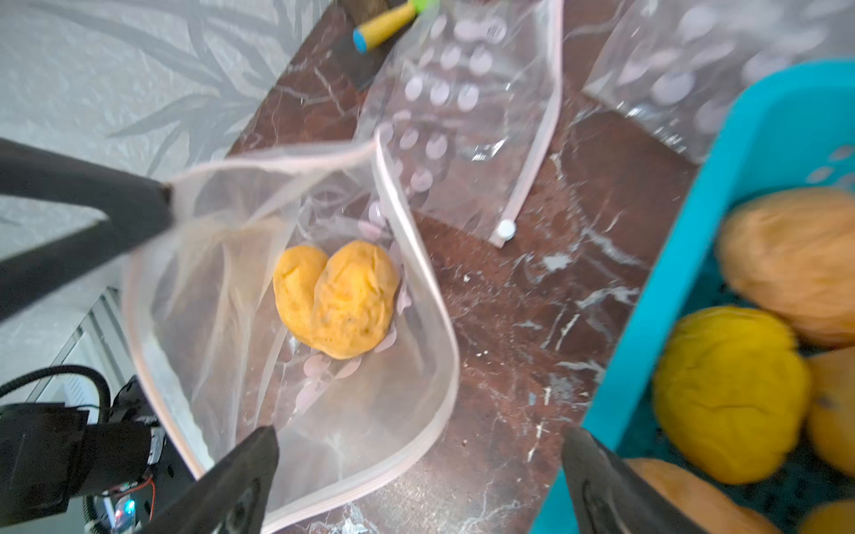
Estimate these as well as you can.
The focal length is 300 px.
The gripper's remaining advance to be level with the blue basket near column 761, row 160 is 4.5 inches.
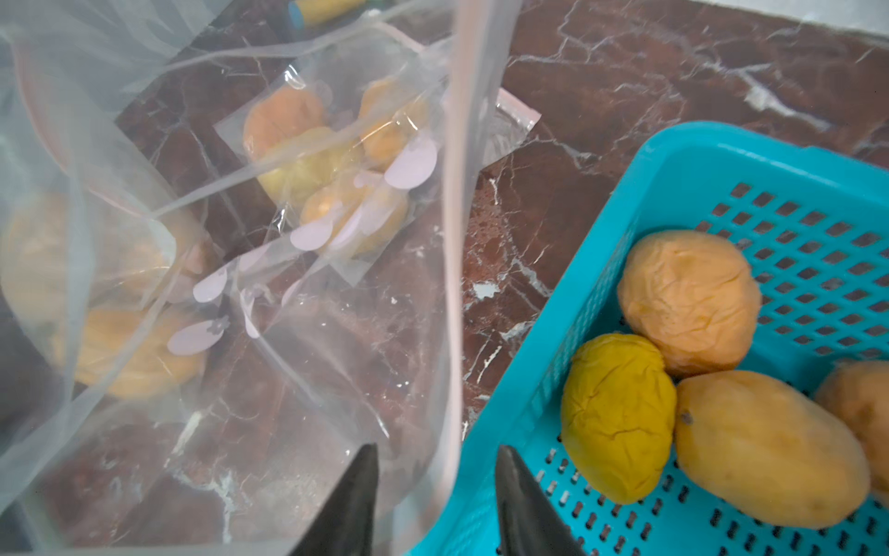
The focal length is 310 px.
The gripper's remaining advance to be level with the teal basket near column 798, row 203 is 3.6 inches.
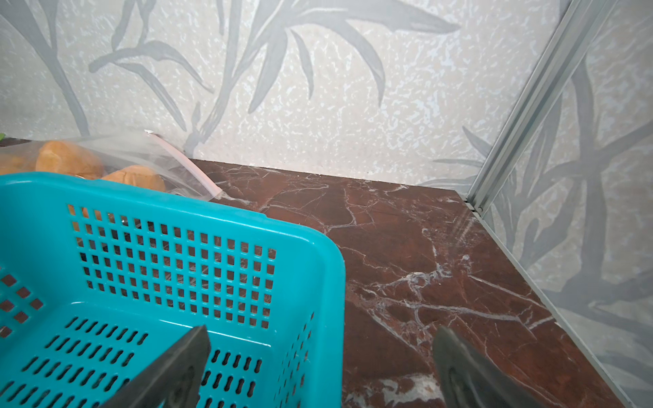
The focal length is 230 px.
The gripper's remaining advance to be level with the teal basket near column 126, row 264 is 3.2 inches.
